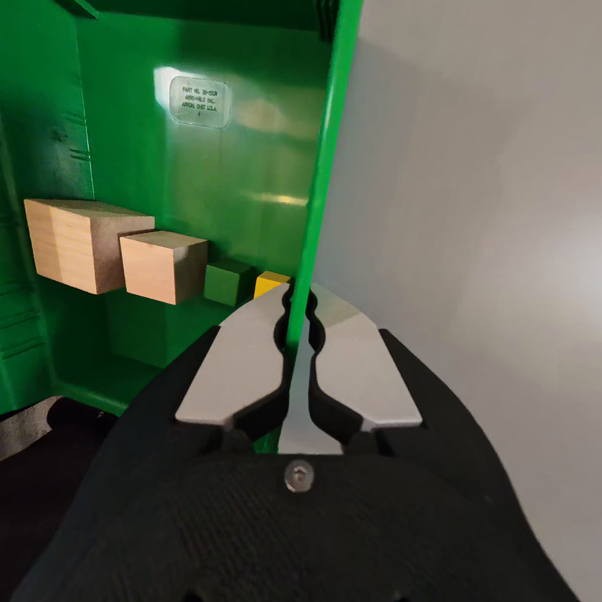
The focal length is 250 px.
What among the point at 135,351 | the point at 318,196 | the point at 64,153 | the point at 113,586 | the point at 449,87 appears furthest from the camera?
the point at 135,351

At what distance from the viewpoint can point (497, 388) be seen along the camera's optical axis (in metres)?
0.181

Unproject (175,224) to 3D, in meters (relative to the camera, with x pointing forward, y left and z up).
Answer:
(0.190, 0.095, 0.057)

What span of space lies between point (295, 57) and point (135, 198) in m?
0.144

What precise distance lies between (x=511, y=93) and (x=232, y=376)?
0.628 feet

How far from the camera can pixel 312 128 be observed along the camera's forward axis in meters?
0.152

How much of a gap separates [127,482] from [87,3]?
25.8cm

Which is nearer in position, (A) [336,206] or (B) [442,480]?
(B) [442,480]

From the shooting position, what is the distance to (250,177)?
0.168 metres

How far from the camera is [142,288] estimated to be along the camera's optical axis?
0.171 m

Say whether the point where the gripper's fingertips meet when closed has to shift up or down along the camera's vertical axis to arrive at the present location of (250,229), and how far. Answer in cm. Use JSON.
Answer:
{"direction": "up", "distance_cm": 4.3}

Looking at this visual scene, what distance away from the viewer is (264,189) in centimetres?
16.8

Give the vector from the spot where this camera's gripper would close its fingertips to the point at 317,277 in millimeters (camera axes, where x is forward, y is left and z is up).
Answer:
(40, -12, 10)

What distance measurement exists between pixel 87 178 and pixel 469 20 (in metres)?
0.258

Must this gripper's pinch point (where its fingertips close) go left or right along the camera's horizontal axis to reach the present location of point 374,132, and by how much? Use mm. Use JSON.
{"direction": "right", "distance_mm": 44}

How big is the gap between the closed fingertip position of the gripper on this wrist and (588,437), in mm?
229

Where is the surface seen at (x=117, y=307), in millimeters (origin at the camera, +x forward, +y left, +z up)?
(229, 166, -6)

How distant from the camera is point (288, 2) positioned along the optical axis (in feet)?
0.409

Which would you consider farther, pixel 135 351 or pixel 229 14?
pixel 135 351

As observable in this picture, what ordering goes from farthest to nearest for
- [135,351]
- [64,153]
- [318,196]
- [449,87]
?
[135,351] → [64,153] → [449,87] → [318,196]

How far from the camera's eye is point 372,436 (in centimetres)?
6.1

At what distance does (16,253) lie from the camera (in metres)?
0.168

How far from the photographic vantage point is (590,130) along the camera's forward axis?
128 millimetres

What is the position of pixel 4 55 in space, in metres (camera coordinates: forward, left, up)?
(0.141, 0.166, 0.137)

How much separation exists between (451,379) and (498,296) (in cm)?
6.8

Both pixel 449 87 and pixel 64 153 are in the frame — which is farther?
pixel 64 153

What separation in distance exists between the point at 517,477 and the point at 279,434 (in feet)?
0.682
